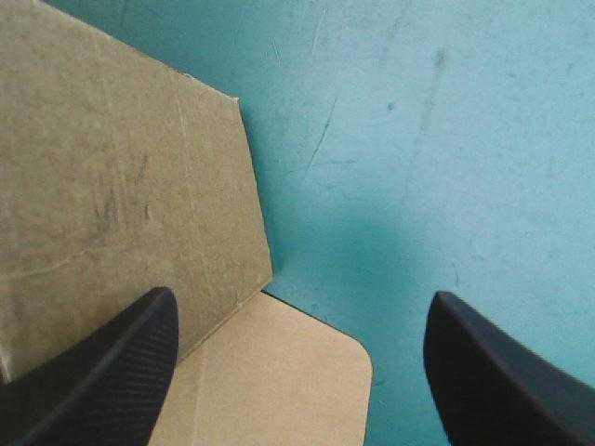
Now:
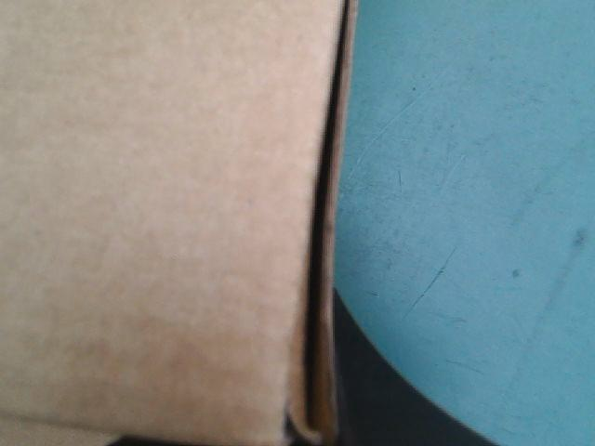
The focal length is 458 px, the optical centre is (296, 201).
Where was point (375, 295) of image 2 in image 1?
[276, 161]
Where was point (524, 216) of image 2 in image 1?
[390, 53]
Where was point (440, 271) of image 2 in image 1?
[327, 124]
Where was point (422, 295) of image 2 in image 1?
[316, 149]
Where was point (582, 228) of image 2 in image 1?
[441, 48]
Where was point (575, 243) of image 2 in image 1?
[438, 65]
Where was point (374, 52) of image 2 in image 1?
out of view
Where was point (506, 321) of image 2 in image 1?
[389, 150]
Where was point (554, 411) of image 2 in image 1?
[442, 213]
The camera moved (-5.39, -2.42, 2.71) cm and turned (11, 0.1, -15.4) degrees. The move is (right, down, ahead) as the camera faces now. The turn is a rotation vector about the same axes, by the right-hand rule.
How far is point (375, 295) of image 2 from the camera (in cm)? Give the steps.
Same point in image 1: (276, 161)
Lens distortion: small
With the camera's turn undone = (276, 161) rotated by (-11, -0.1, 15.4) degrees = (275, 244)
Parallax in x = 275 - 375 = -100 px
Pixels from centre = 275 - 296 = -21 px
Depth = (focal length * move right - pixels from centre * move ahead) / parallax = (458 * (-5.39) - (-21) * 2.71) / (-100) = (-2468.62 - (-56.91)) / (-100) = -2411.71 / (-100) = 24.1 cm
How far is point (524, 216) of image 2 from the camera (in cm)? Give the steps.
Same point in image 1: (390, 53)
Lens distortion: small
With the camera's turn undone = (390, 53) rotated by (-11, -0.1, 15.4) degrees = (409, 173)
Parallax in x = 409 - 524 = -115 px
Pixels from centre = 409 - 296 = 113 px
Depth = (focal length * move right - pixels from centre * move ahead) / parallax = (458 * (-5.39) - 113 * 2.71) / (-115) = (-2468.62 - 306.23) / (-115) = -2774.85 / (-115) = 24.1 cm
